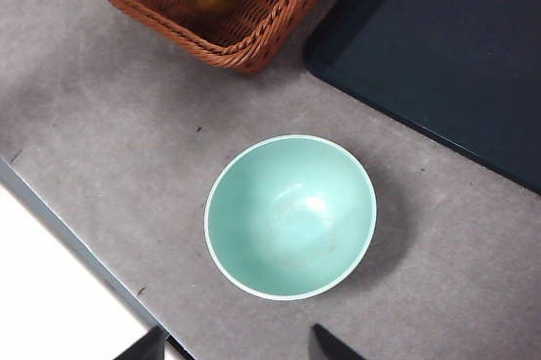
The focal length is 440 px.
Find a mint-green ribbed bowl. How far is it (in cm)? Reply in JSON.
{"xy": [291, 217], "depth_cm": 36.1}
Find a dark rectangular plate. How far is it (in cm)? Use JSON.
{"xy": [443, 79], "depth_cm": 35.2}
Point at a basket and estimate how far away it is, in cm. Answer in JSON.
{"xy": [227, 29], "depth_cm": 43.4}
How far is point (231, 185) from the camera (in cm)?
34.0
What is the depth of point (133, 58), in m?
0.471
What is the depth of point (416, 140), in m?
0.349
